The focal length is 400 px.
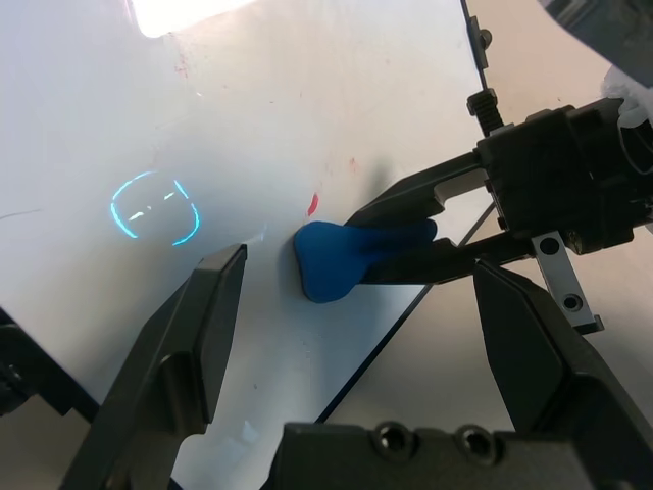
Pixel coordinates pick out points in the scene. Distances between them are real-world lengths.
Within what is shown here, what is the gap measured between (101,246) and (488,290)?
128mm

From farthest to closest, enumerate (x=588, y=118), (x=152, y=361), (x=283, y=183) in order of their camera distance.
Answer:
(x=283, y=183)
(x=588, y=118)
(x=152, y=361)

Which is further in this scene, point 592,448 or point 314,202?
point 314,202

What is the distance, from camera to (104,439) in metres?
0.062

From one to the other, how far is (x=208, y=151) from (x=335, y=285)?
0.291 feet

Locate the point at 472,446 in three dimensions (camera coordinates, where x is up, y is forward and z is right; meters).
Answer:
(-0.030, 0.060, 0.022)

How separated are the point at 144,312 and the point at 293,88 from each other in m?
0.133

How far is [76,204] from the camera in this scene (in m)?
0.133

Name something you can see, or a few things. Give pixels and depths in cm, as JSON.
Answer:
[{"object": "eraser", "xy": [337, 261], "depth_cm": 20.6}, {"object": "faint blue circle", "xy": [154, 206], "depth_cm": 15.4}]

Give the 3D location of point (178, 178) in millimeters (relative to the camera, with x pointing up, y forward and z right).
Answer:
(28, 161, -59)

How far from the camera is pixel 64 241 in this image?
0.131 metres

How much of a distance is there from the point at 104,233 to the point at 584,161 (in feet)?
0.566

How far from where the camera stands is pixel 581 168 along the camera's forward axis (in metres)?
0.145

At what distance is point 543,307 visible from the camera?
0.094 m

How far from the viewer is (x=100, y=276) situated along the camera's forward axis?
0.456ft

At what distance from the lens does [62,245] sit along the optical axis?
5.13 inches

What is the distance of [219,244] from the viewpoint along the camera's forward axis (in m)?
0.175

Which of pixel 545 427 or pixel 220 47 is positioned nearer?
pixel 545 427
